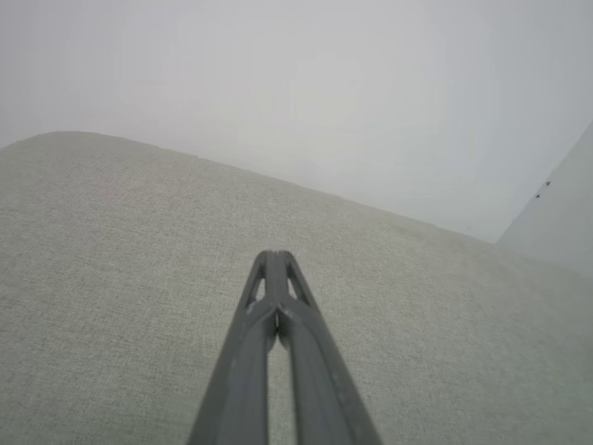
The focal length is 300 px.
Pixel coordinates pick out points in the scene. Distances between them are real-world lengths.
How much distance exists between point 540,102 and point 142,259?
2.732ft

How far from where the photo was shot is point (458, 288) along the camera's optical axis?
38.3 centimetres

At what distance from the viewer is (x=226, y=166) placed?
0.51m

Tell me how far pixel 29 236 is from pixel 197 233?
0.14 m

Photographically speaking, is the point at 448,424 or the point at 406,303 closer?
the point at 448,424

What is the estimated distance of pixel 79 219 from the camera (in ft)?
0.92

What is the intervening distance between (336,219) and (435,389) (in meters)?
0.24

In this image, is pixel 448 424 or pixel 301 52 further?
pixel 301 52

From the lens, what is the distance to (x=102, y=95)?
567 millimetres

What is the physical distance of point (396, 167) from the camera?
0.71 m

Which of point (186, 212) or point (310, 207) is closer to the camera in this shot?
point (186, 212)

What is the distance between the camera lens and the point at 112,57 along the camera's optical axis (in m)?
0.54

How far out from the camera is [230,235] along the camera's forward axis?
12.86 inches

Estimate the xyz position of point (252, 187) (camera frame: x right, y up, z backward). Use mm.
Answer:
(-66, 53, -451)

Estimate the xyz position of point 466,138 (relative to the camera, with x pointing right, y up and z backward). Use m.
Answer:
(0.378, 0.188, -0.694)

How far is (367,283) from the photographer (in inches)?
13.03

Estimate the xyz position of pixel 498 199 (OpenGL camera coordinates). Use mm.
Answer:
(507, 59, -789)

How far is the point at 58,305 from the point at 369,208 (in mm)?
443

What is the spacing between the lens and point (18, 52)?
1.682 ft

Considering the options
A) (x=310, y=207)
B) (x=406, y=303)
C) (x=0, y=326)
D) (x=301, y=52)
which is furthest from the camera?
(x=301, y=52)

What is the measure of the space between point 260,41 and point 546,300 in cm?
61.9

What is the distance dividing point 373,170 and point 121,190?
0.54 meters

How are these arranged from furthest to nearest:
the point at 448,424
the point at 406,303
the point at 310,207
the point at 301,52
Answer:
1. the point at 301,52
2. the point at 310,207
3. the point at 406,303
4. the point at 448,424
